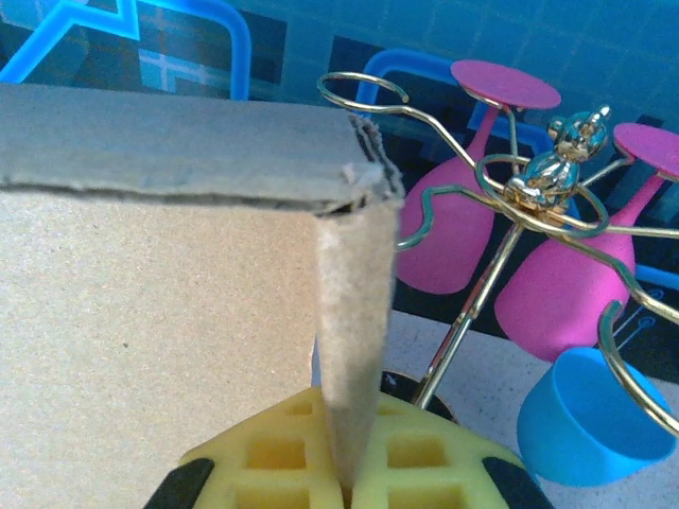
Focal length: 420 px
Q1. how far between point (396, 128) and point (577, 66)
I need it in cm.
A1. 15.1

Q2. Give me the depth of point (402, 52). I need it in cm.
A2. 34.0

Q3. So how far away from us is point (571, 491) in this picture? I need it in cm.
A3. 39.9

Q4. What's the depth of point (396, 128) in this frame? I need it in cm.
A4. 38.3

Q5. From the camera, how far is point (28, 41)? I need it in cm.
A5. 38.6

